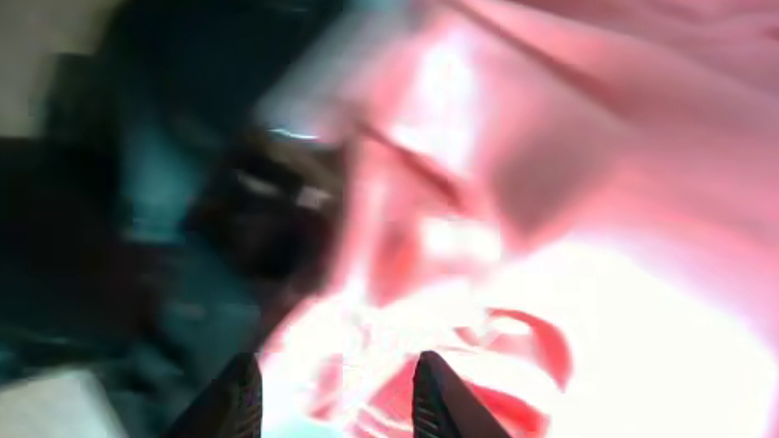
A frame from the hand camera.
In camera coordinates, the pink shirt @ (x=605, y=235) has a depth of 7.8 in.
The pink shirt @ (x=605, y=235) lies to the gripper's right.
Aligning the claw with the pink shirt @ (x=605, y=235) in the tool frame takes 3.9 in to the right and 0.9 in down.
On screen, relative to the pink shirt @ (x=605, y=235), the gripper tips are lower.
